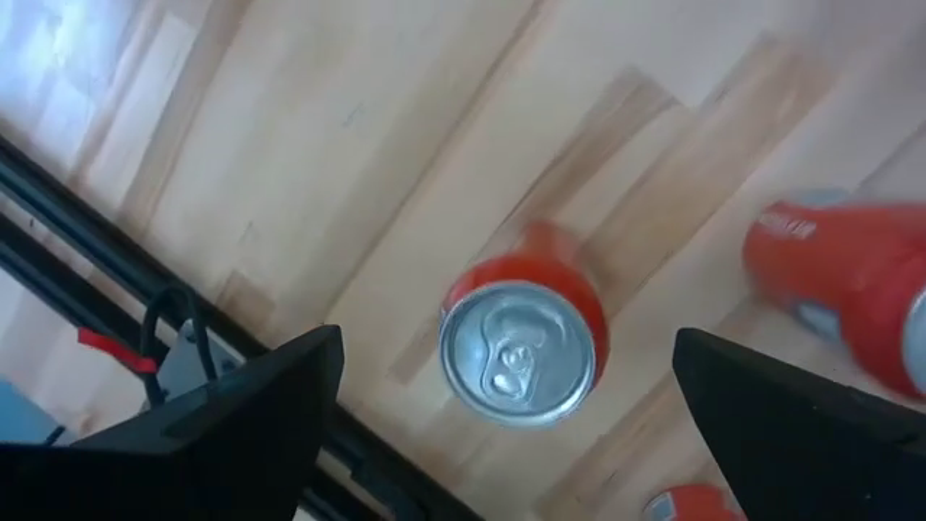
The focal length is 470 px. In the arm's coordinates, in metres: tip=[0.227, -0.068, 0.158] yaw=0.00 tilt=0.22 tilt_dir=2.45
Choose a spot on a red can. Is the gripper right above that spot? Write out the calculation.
Red can: at (834, 251)
Going straight down, the gripper lands at: (523, 293)
Offset right in the picture ≈ 0.111 m
Offset up in the picture ≈ 0.010 m
Picture right, in the arm's axes = (cos(yaw), sin(yaw)) = (cos(0.00), sin(0.00)) = (1.000, 0.000)
Picture up, in the arm's axes = (-sin(yaw), cos(yaw)) = (0.000, 1.000)
Move = offset right × picture right + offset up × picture up = 0.111 × (1.000, 0.000) + 0.010 × (0.000, 1.000) = (0.111, 0.010) m
Target = tip + move = (0.227, -0.068) + (0.111, 0.010) = (0.338, -0.058) m
Length of the move = √(0.111² + 0.010²) = 0.111 m
Lined up (within 0.02 m)? 0.111 ≥ 0.02, so no
